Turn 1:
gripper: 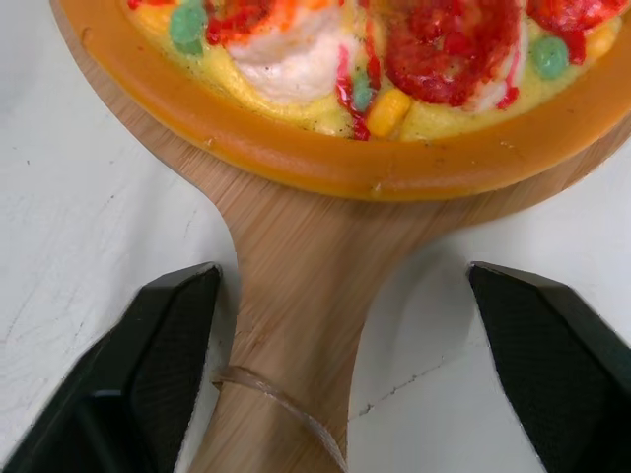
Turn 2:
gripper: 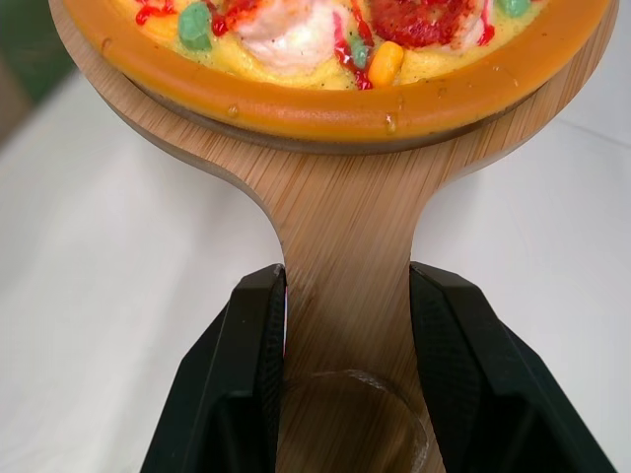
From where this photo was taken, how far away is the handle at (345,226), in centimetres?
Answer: 10.0
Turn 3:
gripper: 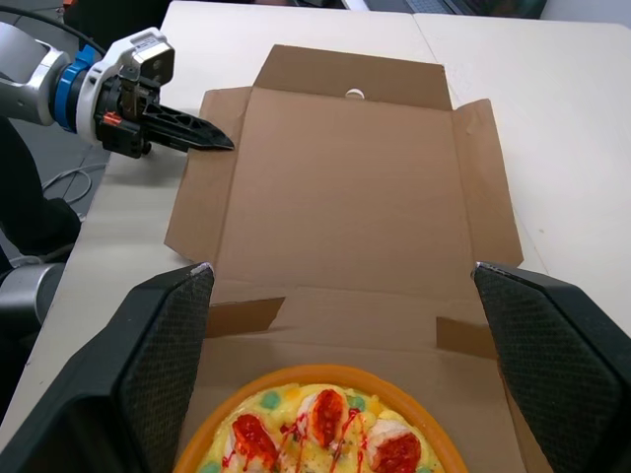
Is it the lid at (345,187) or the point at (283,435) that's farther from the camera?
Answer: lid at (345,187)
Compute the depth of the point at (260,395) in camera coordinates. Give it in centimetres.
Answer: 23.1
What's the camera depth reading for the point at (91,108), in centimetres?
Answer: 29.6
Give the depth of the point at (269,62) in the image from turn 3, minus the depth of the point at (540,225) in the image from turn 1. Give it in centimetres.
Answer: 27.3
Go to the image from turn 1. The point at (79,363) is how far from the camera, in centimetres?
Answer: 6.2
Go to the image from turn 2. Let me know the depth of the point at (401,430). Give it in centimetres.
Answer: 8.9
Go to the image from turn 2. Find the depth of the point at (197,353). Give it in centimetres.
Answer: 6.8
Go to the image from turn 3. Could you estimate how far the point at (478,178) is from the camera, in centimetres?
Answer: 34.8
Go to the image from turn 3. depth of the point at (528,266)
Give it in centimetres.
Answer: 31.4
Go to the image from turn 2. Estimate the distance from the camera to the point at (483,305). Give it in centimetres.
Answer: 7.2
